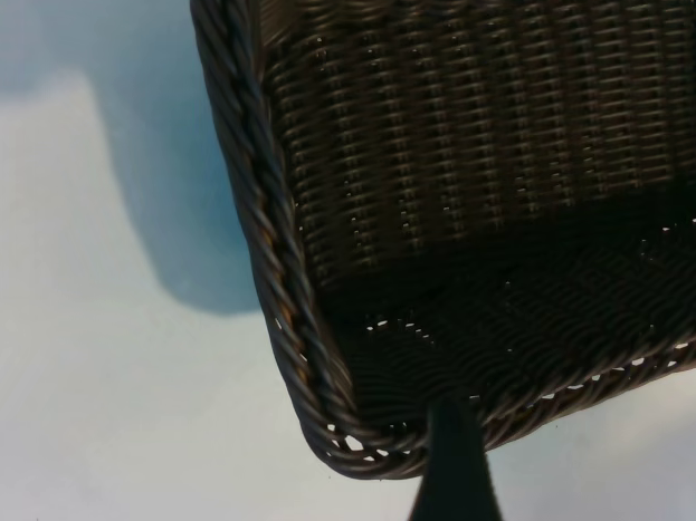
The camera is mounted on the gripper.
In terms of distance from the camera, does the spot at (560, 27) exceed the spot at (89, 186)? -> Yes.
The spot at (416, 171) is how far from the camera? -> 28.0 cm.
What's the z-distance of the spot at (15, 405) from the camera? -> 25.6 cm.
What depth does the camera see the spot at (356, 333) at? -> 28.0 cm.
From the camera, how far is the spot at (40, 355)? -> 25.5 cm.
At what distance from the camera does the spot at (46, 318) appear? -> 25.2 cm.
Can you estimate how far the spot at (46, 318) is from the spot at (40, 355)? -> 1.7 cm.
